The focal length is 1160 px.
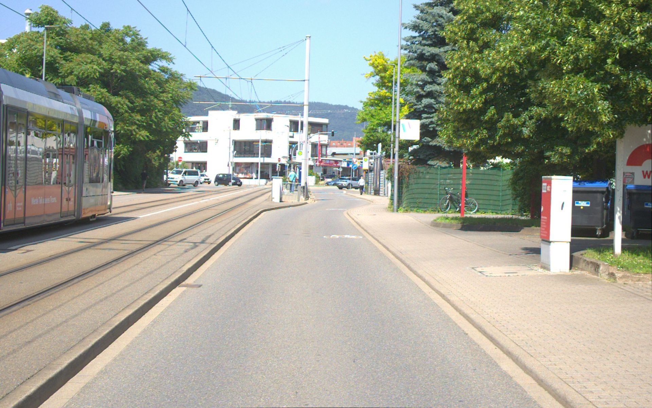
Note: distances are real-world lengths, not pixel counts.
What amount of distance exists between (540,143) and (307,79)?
43.3m

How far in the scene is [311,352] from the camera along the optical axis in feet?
33.3

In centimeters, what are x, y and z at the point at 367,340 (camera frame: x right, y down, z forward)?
(41, 132, 1104)

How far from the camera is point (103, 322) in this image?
36.1 ft

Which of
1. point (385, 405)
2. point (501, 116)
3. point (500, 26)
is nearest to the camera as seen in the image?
point (385, 405)

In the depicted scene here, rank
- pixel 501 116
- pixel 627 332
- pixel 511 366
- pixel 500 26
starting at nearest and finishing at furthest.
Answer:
pixel 511 366 < pixel 627 332 < pixel 501 116 < pixel 500 26

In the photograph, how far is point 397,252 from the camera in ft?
77.2

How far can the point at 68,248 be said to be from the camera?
20351 mm

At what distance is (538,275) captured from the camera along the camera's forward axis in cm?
1716

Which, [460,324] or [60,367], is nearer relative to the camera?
[60,367]

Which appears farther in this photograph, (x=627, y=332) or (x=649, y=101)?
(x=649, y=101)

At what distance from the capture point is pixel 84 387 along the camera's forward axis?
837cm

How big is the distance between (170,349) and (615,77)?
34.1 ft

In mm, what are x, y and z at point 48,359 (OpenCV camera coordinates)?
(-2095, 1202, 8857)

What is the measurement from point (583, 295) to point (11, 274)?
743 centimetres

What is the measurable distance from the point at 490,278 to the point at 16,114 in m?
9.51

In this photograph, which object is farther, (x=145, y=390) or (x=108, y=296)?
(x=108, y=296)

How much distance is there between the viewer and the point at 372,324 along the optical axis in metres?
12.3

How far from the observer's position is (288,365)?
9.56 m

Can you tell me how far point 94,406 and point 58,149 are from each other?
17.7 m

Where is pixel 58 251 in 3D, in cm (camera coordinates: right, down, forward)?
(-443, 86, 1943)

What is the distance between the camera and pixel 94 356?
943 cm

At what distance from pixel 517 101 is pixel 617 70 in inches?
446
